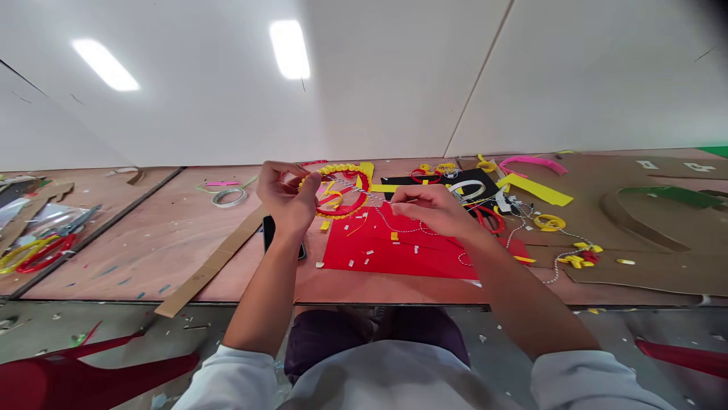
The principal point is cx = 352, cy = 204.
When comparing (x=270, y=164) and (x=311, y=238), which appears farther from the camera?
(x=311, y=238)

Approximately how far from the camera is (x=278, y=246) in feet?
0.79

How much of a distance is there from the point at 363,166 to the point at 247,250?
0.47 meters

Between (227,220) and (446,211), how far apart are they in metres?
0.51

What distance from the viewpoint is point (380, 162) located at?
2.106 feet

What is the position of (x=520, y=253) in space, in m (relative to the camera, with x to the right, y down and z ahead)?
(0.339, 0.131, 0.362)

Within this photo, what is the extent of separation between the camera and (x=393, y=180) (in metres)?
0.56

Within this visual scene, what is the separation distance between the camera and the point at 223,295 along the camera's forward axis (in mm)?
331

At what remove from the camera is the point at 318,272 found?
0.35m

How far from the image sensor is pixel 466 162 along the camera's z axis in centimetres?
60.7

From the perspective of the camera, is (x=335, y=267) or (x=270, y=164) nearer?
(x=270, y=164)

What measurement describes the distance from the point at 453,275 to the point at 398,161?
0.48 meters

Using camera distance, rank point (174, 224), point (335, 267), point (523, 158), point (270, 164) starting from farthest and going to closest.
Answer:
point (523, 158) > point (174, 224) > point (335, 267) > point (270, 164)

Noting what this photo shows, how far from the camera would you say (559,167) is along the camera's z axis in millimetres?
542

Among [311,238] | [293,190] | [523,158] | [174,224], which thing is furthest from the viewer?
[523,158]

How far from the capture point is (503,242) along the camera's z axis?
38.2 centimetres

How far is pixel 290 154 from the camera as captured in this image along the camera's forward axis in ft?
2.13

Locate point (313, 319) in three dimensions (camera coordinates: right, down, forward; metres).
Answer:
(-0.127, 0.499, 0.589)

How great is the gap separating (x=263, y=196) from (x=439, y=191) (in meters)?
0.22

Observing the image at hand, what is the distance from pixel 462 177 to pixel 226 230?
2.242 ft

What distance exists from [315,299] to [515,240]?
17.11 inches

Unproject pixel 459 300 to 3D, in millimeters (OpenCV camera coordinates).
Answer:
(181, 215, 303)

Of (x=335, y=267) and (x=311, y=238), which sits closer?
(x=335, y=267)
